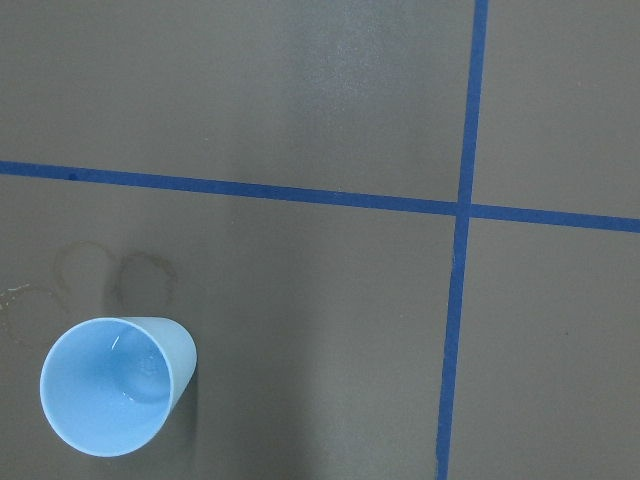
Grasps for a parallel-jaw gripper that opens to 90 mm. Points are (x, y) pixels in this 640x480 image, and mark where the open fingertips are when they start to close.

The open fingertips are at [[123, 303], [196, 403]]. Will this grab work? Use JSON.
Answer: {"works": true}

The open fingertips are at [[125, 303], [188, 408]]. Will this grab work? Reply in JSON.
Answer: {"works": true}

